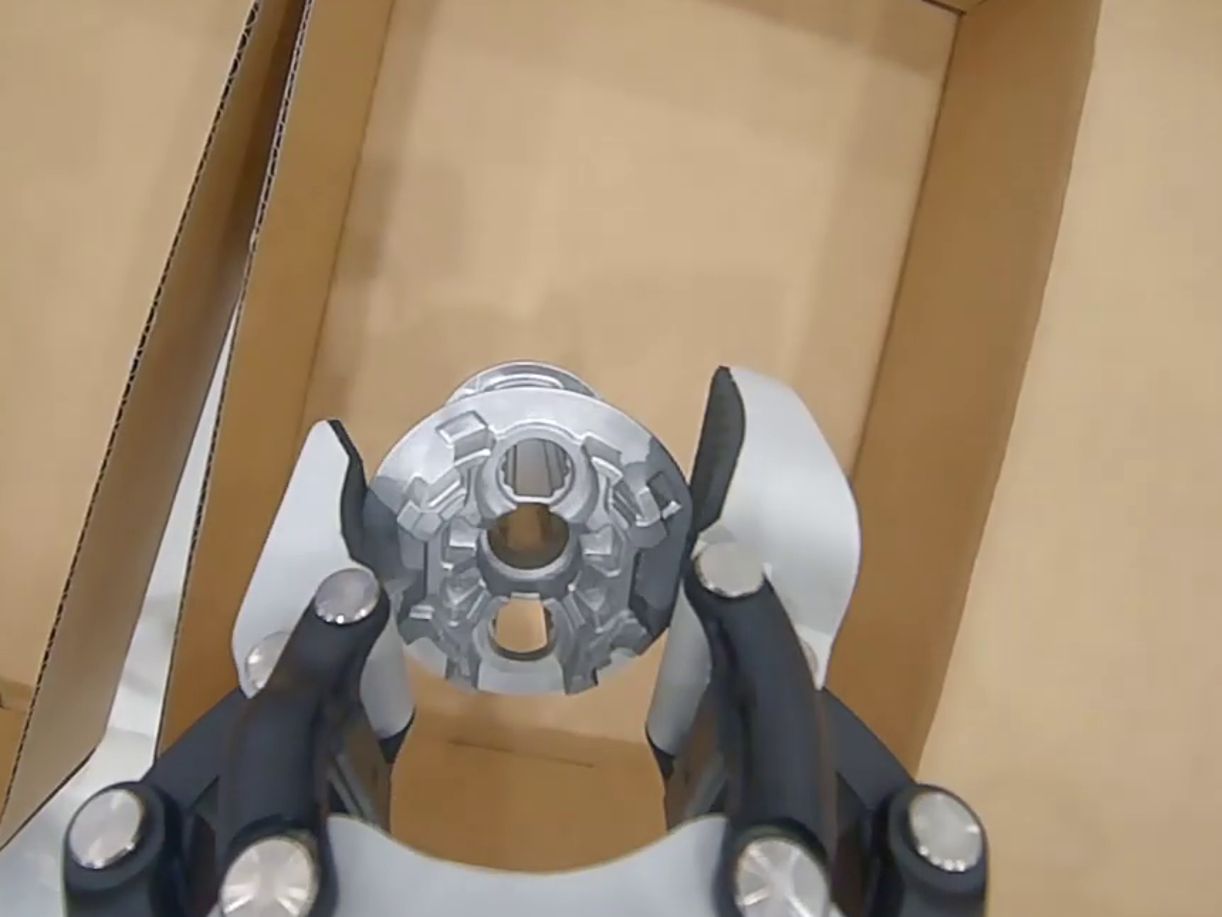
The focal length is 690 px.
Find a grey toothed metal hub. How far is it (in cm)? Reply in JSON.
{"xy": [531, 493], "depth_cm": 11.6}
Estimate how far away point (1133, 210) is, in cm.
18.9
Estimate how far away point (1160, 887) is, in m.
0.193
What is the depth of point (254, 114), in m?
0.184
